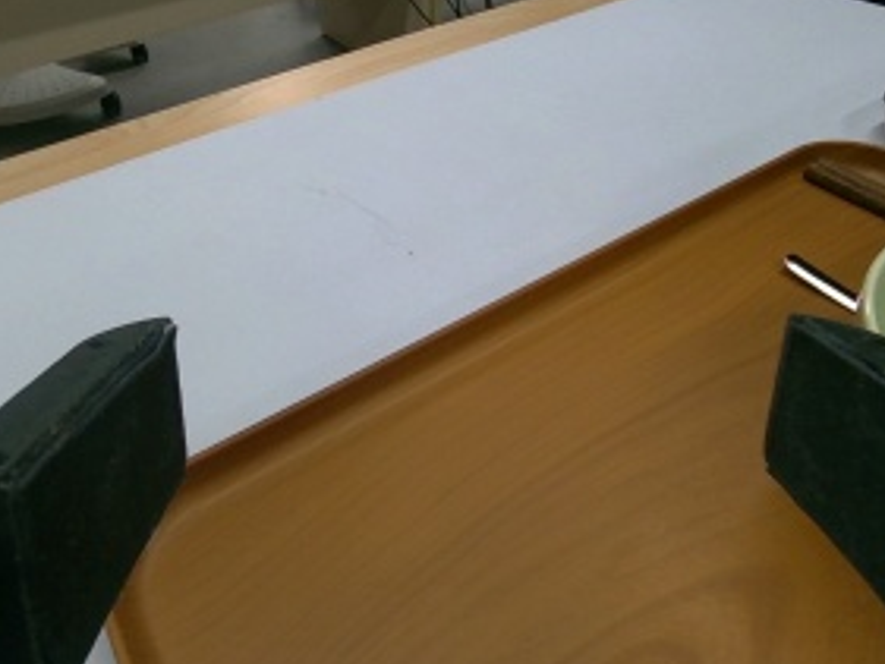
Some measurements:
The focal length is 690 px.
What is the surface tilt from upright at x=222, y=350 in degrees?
roughly 90 degrees
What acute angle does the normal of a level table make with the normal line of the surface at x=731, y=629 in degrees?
roughly 2 degrees
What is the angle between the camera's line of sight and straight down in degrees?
roughly 45 degrees
